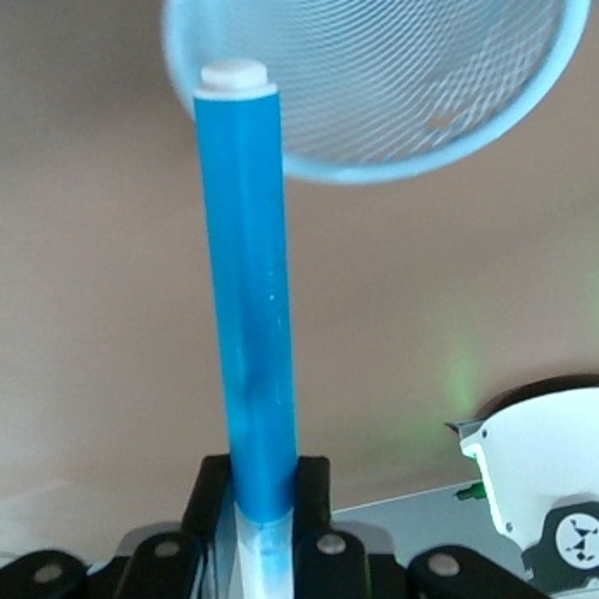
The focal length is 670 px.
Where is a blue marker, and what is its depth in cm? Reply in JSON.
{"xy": [238, 109], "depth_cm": 11.1}
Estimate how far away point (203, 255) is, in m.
0.374
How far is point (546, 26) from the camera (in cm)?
15.2
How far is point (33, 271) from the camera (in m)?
0.377
